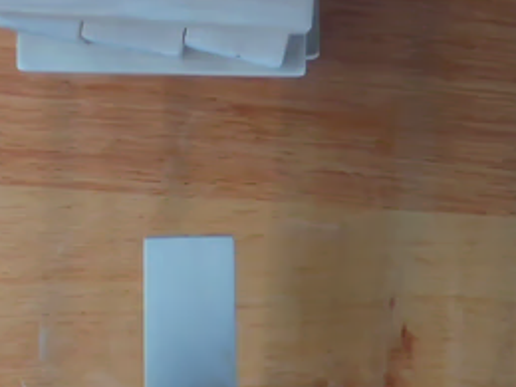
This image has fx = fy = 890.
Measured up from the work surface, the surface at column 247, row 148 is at 0 centimeters.
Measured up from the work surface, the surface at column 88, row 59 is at 7 centimeters.
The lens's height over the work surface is 31 centimeters.
